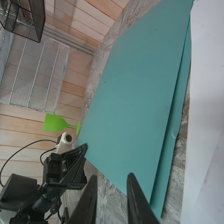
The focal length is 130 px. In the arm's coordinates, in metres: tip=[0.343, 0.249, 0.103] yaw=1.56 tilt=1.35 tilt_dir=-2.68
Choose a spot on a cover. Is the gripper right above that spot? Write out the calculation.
Cover: at (132, 87)
Spot straight below the gripper: (183, 185)
Gap right in the picture ≈ -0.039 m
Gap up in the picture ≈ 0.151 m
Picture right, in the arm's axes = (cos(yaw), sin(yaw)) = (cos(1.56), sin(1.56)) = (0.011, 1.000)
Picture up, in the arm's axes = (-sin(yaw), cos(yaw)) = (-1.000, 0.011)
Move = gap right · picture right + gap up · picture up = -0.039 · (0.011, 1.000) + 0.151 · (-1.000, 0.011) = (-0.151, -0.037) m
Target = tip + move = (0.343, 0.249) + (-0.151, -0.037) = (0.192, 0.212) m
Distance to move = √((-0.151)² + (-0.037)²) = 0.155 m
Lined up (within 0.02 m)? 0.155 ≥ 0.02, so no
